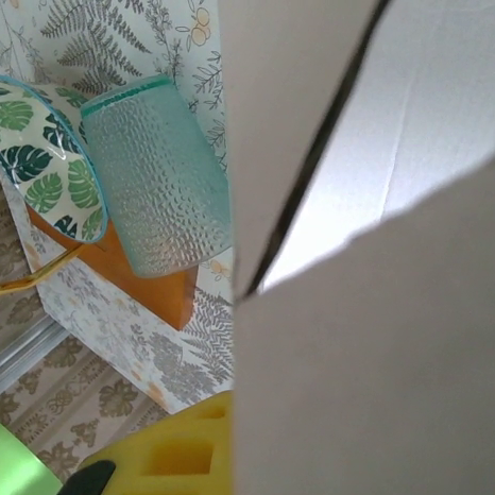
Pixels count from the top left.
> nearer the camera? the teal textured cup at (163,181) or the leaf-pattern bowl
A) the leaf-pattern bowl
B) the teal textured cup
B)
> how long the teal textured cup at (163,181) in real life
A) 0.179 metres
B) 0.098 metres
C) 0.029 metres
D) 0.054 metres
B)
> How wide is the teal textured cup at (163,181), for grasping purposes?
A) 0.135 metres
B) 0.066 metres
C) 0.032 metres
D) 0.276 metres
B)
